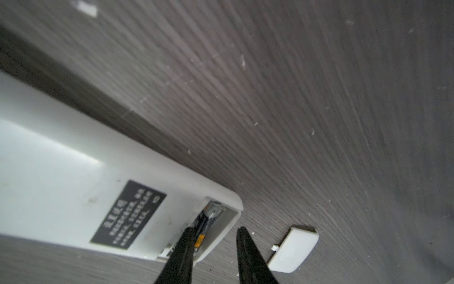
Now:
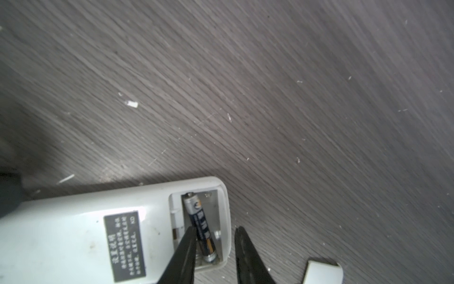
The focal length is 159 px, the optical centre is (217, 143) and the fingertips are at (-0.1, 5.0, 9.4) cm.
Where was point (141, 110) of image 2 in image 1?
[105, 24]
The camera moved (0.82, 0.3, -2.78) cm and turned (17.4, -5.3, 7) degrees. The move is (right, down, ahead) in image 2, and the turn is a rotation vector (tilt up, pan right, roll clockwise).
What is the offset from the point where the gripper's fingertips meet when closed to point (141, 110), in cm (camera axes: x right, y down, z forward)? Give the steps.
In image 1: (105, 24)
Lens distortion: small
With the camera's turn undone = (105, 24) rotated by (-17.4, 5.3, -7) degrees = (131, 101)
Parallax in x = 131 − 141 = -10 px
Pixels from centre = 131 − 217 = -86 px
Depth = (focal length × move right − pixels from centre × move ahead) / parallax = (159 × 0.82 − (-86) × (-2.78)) / (-10) = (130.38 − 239.08) / (-10) = -108.7 / (-10) = 10.9 cm
Right of the camera ≈ -5.2 cm
Down from the camera ≈ -2.1 cm
Offset = (right, down, depth) − fingertips = (-5.2, -2.1, 10.9) − (-0.1, 5.0, 9.4) = (-5.1, -7.1, 1.5) cm
Would closing now pinch that exact spot? no
